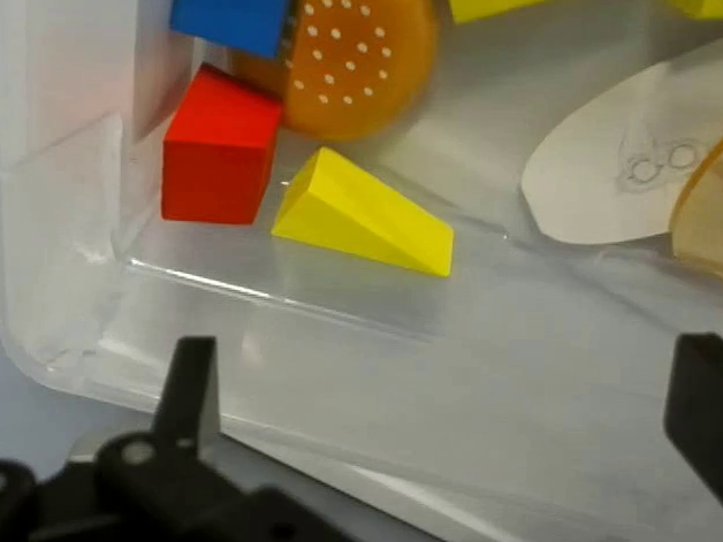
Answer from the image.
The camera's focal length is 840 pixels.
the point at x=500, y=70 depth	11.8 inches.
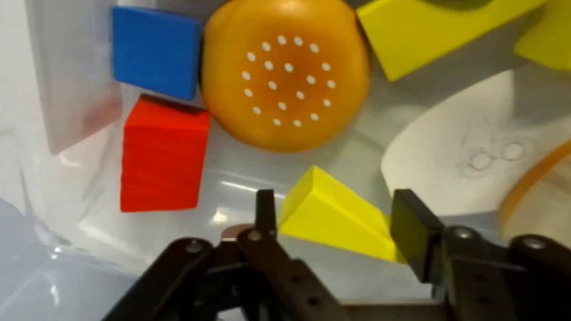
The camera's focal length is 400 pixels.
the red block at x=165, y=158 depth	6.9 inches.
